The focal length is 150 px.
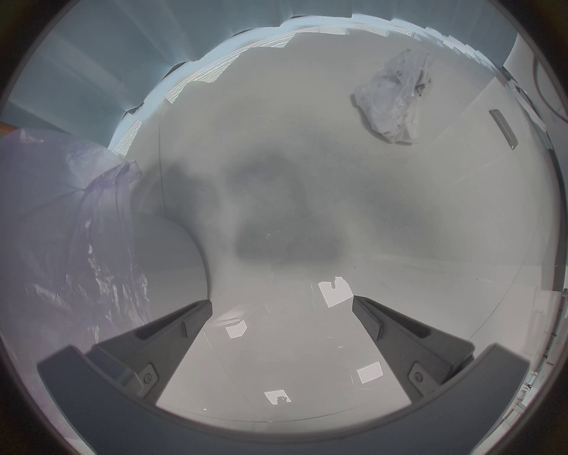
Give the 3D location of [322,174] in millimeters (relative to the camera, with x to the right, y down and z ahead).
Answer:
(46, -62, 173)

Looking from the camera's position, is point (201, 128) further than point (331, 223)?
Yes

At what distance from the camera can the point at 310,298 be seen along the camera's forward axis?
0.522ft

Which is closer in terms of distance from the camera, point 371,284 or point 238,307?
point 371,284

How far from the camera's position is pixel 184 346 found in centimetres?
5.8

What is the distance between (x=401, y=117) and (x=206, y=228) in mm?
276

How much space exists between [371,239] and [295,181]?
0.109 metres

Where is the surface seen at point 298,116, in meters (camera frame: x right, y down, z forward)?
(0.021, -0.157, 0.189)

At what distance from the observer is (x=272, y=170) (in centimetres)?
18.5

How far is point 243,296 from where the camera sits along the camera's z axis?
0.567ft

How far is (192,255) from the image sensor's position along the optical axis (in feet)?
0.538

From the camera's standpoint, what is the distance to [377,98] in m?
0.133

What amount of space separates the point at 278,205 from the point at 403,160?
6.72 inches

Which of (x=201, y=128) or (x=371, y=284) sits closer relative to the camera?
(x=371, y=284)

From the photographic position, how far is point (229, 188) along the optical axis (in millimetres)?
194

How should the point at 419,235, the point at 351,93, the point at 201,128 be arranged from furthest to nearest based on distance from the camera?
1. the point at 201,128
2. the point at 351,93
3. the point at 419,235

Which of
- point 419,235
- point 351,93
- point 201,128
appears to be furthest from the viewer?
point 201,128

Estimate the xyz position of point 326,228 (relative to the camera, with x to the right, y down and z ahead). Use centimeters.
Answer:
(4.6, 0.1, 16.5)

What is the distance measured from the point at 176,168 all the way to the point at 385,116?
31.9cm

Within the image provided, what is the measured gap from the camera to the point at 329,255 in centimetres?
16.1

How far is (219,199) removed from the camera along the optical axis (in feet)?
0.639

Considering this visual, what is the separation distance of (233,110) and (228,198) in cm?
16.1

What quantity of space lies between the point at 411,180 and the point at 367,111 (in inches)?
4.10
